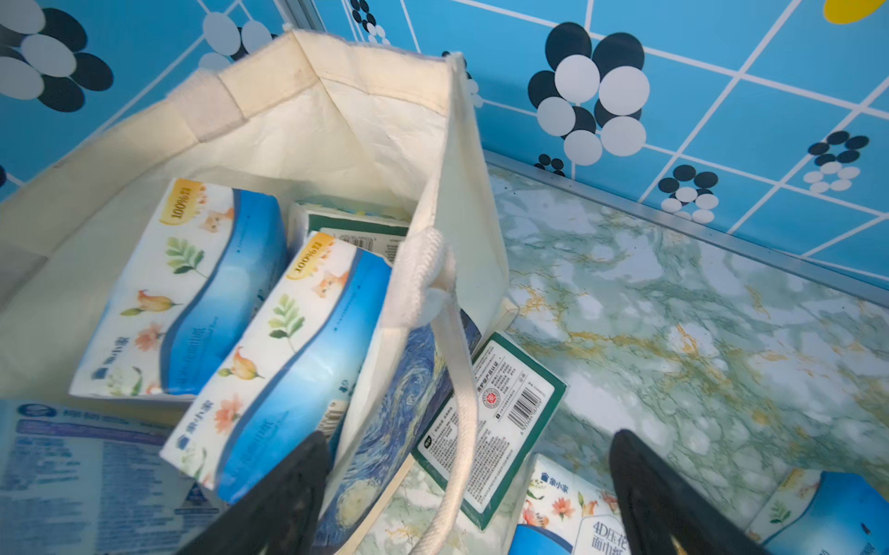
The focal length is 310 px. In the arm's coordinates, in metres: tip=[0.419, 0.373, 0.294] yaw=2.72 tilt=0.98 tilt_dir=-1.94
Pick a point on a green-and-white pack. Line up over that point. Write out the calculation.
Green-and-white pack: pixel (500, 418)
Going straight down, the gripper lands at: (483, 456)
Gap right in the picture ≈ 0.016 m
Gap up in the picture ≈ 0.029 m
Picture right, in the arm's axes = (cos(yaw), sin(yaw)) = (cos(2.72), sin(2.72)) = (-0.912, 0.409)
Picture up, in the arm's axes = (-sin(yaw), cos(yaw)) = (-0.409, -0.912)
Move = gap right * picture right + gap up * picture up = 0.016 * (-0.912, 0.409) + 0.029 * (-0.409, -0.912) = (-0.026, -0.020) m
Goal = tip + move = (0.419, 0.373) + (-0.026, -0.020) = (0.393, 0.353) m
Distance to move = sqrt((-0.026)^2 + (-0.020)^2) = 0.033 m
Lined up to begin with (within 0.02 m)? 0.033 >= 0.02, so no
